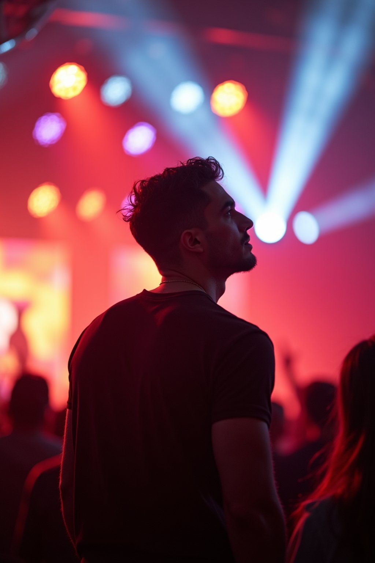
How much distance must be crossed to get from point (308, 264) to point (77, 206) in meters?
3.37

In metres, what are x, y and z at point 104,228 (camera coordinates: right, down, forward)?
(-1.10, -0.70, 7.91)

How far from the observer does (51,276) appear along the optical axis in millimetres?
7492

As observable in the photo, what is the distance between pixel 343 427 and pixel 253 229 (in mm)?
6646

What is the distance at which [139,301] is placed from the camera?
1.53 metres

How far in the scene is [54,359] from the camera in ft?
24.2

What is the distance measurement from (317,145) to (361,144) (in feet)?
2.91

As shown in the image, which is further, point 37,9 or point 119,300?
point 119,300

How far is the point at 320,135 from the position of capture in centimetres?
812

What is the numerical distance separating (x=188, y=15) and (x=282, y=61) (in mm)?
2123

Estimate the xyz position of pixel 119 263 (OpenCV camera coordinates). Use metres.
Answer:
(-0.90, -0.24, 7.86)

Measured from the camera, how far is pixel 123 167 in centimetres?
792

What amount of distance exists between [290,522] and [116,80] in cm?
629

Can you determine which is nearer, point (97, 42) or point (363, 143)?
point (97, 42)

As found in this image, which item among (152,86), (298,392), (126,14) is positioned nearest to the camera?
(298,392)

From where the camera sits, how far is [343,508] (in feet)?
4.43

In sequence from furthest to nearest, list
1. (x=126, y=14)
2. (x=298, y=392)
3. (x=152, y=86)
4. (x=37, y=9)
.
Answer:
(x=152, y=86), (x=126, y=14), (x=298, y=392), (x=37, y=9)

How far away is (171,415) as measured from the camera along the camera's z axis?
133 centimetres

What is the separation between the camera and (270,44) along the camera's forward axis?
7.18 m

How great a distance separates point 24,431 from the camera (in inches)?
105

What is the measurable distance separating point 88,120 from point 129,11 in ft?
5.64

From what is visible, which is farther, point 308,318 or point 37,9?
point 308,318

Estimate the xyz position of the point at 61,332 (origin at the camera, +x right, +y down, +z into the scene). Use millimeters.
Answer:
(-1591, 649, 7469)
